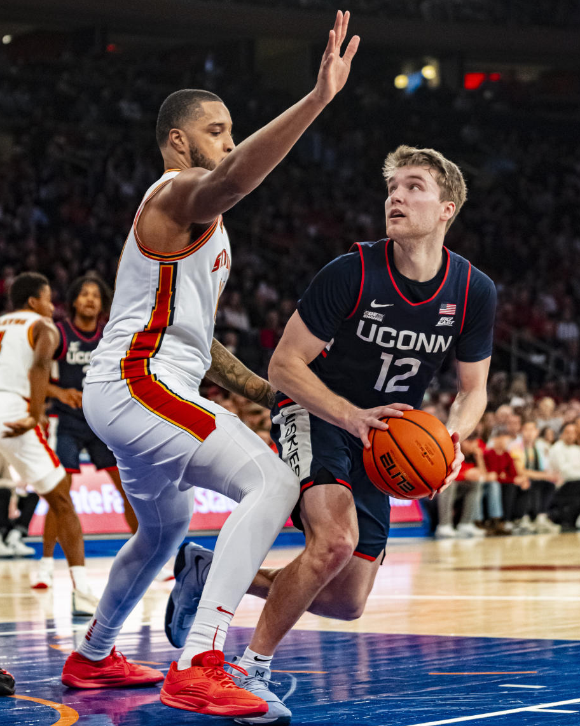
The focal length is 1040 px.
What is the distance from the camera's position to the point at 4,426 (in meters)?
7.55

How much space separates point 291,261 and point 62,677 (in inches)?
701

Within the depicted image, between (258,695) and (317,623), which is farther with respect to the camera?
(317,623)

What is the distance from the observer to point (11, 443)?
297 inches

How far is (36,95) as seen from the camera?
22.7 meters

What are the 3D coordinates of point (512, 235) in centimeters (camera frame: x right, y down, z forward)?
(555, -319, 2605)

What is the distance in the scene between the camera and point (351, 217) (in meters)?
24.4

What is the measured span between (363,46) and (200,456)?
25.4 m

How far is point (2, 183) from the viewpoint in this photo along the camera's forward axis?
19.8 metres

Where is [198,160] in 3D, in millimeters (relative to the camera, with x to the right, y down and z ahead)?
(-353, -776, 4005)

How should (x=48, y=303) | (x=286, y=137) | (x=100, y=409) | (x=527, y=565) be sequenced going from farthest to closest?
(x=527, y=565) → (x=48, y=303) → (x=100, y=409) → (x=286, y=137)

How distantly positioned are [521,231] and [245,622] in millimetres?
21345

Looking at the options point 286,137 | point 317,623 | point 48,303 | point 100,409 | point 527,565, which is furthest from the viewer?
point 527,565

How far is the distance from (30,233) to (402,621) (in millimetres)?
14293

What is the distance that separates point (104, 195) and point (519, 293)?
9.21 m

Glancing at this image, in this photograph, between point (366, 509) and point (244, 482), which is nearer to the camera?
point (244, 482)

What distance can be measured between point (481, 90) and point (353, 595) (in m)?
27.3

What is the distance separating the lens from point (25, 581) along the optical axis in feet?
28.0

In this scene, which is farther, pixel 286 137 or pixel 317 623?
pixel 317 623

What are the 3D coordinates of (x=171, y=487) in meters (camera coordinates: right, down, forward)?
(-0.44, 0.46, 3.89)

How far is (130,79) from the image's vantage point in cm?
2449

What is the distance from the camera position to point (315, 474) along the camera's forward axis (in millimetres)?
4029

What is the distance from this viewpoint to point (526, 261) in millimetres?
25410
